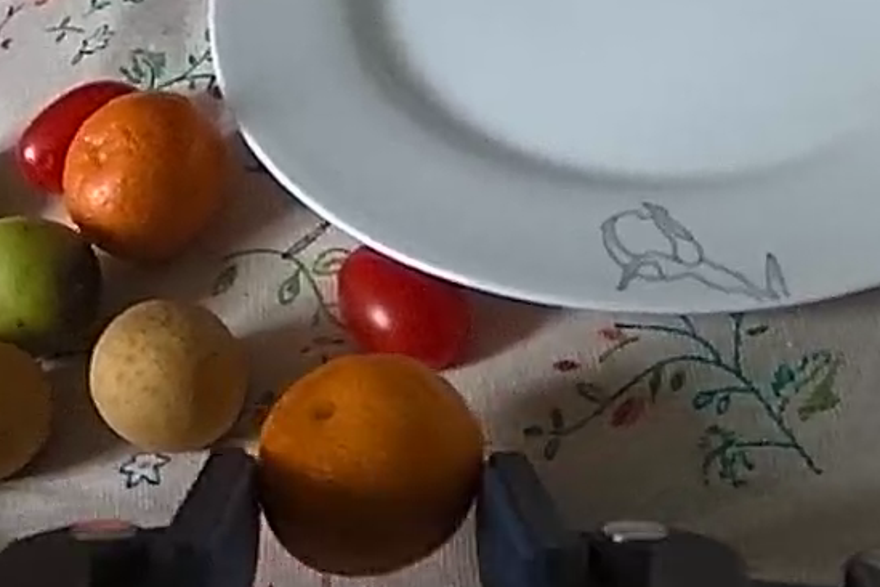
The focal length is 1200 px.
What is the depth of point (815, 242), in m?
0.186
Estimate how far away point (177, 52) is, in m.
0.284
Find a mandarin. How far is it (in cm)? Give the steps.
Position in the image: (371, 461)
Edge pixels: (371, 353), (371, 574)
Size in pixels = 574 − 353 = 221 px
Actual size ≈ 2.7 cm
Distance from the camera = focal length × actual size / size in pixels = 1200 × 2.7 / 221 = 14.7 cm
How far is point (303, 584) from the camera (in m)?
0.186
